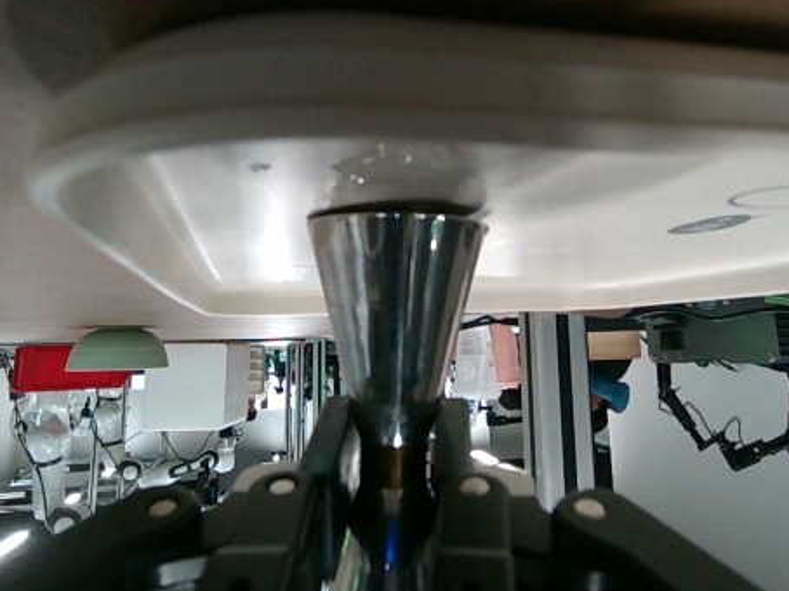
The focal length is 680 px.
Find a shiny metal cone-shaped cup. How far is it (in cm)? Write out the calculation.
Location: (393, 268)
Edges: (397, 212), (397, 447)
Apparent size = 447 - 212 = 235 px
Real size: about 4.8 cm
Distance = focal length * real size / apparent size = 680 * 4.8 / 235 = 13.9 cm
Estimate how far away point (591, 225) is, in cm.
17.4
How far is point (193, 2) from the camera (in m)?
0.068
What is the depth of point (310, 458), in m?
0.131
